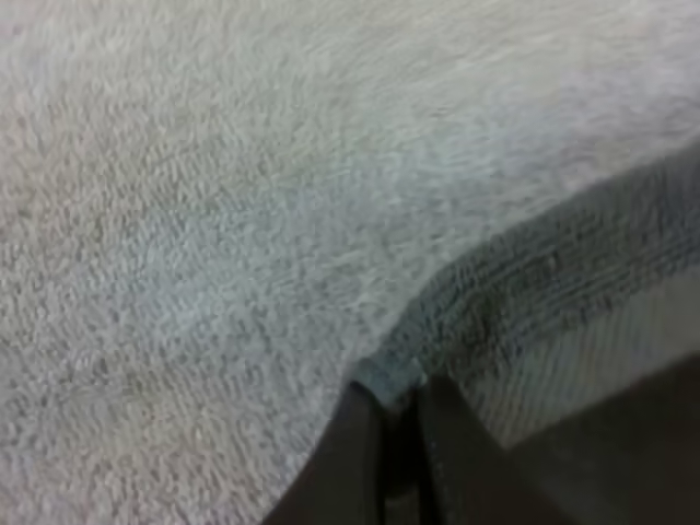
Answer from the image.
Comparing the spot at [422, 102] with the spot at [23, 247], the nearer to the camera is the spot at [23, 247].
The scene depth at the spot at [44, 30] is 7.4 in.
The distance from the spot at [23, 247] to the spot at [422, 102] is 4.6 in.
The distance from the camera to the spot at [172, 370] is 6.4 in.
